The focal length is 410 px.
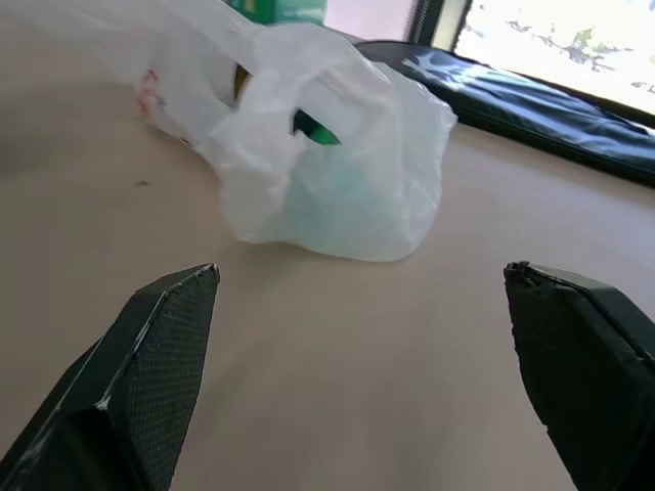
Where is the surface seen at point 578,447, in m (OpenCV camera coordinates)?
(0.045, 0.035, 0.070)

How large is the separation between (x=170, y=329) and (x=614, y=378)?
0.07 metres

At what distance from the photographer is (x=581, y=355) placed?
70 millimetres

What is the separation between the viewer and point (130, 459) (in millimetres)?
60

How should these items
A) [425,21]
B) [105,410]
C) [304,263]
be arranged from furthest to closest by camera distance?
[425,21] → [304,263] → [105,410]

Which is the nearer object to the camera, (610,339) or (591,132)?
(610,339)

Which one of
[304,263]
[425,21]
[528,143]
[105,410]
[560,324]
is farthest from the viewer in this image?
[425,21]

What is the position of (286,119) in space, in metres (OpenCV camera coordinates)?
(-0.015, -0.053, 0.166)

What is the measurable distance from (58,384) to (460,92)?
21.39 inches

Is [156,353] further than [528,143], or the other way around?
[528,143]

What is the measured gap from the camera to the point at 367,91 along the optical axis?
7.35 inches

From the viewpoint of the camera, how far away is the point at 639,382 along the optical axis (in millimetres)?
60

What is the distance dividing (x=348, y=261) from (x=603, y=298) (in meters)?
0.17

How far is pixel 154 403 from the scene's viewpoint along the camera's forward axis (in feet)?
0.22

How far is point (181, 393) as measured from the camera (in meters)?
0.08

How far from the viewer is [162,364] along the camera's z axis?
69mm

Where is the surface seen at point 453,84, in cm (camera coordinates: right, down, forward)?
(17.3, -21.7, 53.2)

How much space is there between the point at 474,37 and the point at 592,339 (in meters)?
1.14

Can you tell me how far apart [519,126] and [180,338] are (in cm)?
51.8

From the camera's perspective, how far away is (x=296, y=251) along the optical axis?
24.3 centimetres

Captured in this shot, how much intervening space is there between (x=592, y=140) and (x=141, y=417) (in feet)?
1.94

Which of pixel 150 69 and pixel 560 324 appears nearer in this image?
pixel 560 324

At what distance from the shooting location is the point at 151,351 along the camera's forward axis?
6.6 cm
